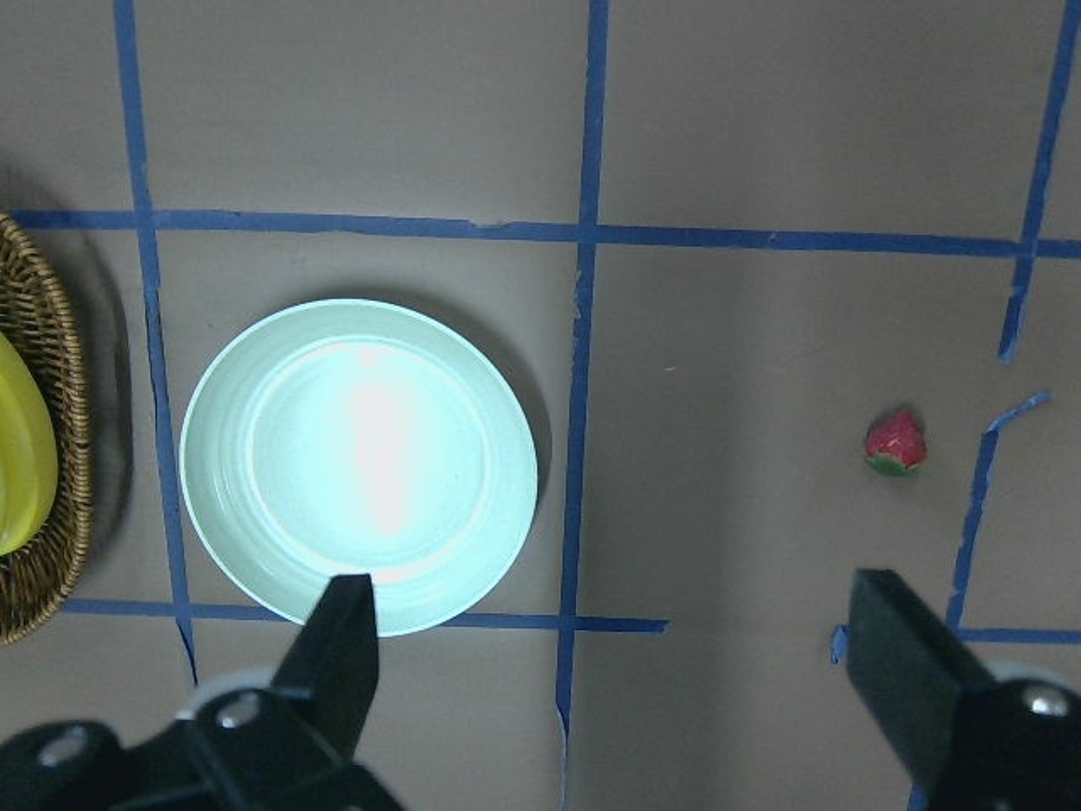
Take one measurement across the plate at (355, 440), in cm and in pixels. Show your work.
Real size: about 19.7 cm
Opposite edges: (181, 435), (536, 495)
Apparent size = sqrt((536 - 181)^2 + (495 - 435)^2) = 360 px
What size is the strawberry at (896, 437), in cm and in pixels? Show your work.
Real size: about 3.6 cm
Opposite edges: (896, 411), (896, 475)
Apparent size = 475 - 411 = 64 px
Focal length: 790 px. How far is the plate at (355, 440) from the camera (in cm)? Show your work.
Distance from the camera = focal length * real size / apparent size = 790 * 19.7 / 360 = 43.2 cm
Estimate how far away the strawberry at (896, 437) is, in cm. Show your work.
Distance from the camera = focal length * real size / apparent size = 790 * 3.6 / 64 = 44.4 cm
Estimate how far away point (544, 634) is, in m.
0.494
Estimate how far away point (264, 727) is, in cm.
9.6
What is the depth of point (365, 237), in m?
0.426
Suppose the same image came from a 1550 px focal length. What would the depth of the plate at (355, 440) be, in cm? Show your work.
Distance from the camera = focal length * real size / apparent size = 1550 * 19.7 / 360 = 84.8 cm
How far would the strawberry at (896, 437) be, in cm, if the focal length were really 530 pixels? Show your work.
Distance from the camera = focal length * real size / apparent size = 530 * 3.6 / 64 = 29.8 cm
